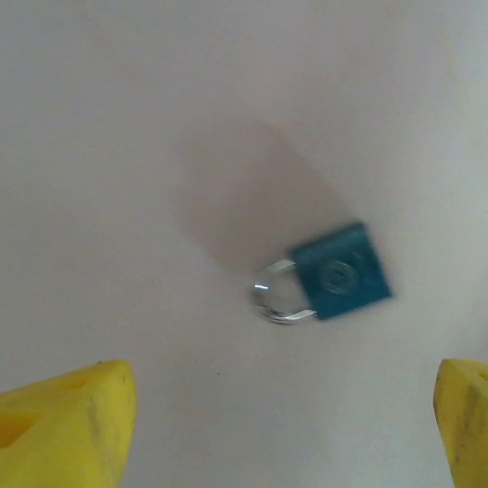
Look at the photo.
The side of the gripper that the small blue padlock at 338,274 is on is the right.
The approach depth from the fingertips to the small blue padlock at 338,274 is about 40 millimetres.
